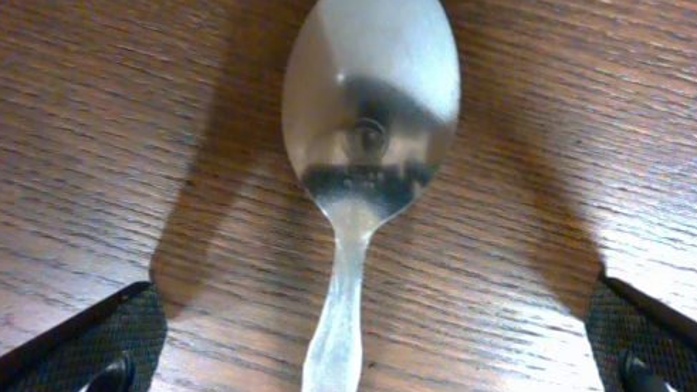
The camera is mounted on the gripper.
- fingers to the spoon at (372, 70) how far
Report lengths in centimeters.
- 5.1 centimeters in a straight line.
